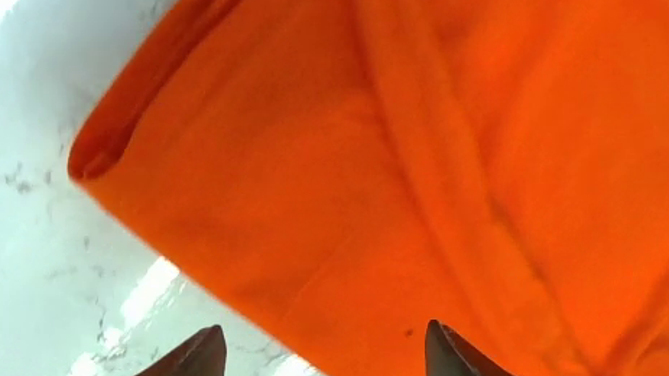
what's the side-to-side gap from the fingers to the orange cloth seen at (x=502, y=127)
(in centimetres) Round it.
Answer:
8 right
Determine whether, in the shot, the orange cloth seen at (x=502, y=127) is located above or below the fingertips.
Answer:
above
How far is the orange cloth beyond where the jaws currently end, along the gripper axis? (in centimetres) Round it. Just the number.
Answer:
12
